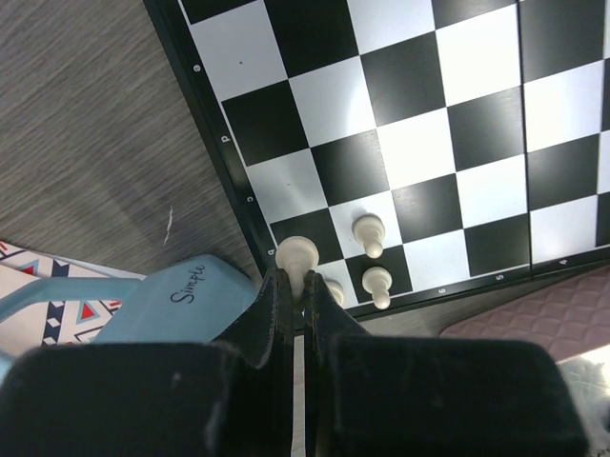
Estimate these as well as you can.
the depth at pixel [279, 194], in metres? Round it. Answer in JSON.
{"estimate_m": 0.19}
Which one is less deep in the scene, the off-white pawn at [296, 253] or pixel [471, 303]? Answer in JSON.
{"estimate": "off-white pawn at [296, 253]"}
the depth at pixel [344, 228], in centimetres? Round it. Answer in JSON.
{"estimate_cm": 19}
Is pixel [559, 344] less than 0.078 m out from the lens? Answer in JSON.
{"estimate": false}
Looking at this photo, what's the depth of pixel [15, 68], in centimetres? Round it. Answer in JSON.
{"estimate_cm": 18}
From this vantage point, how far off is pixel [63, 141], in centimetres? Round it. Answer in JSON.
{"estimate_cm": 19}
